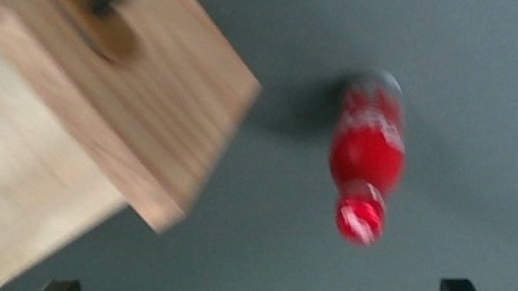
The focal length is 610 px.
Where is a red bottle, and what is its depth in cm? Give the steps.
Pixel: (367, 153)
Edge pixels: (331, 158), (403, 158)
Size in the image = 403 - 331 = 72 px
Real size ≈ 5.0 cm
Depth = focal length * real size / size in the image = 610 * 5.0 / 72 = 42.4 cm
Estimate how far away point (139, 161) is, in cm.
21.3
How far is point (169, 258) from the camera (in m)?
0.63
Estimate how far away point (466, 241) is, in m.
0.57
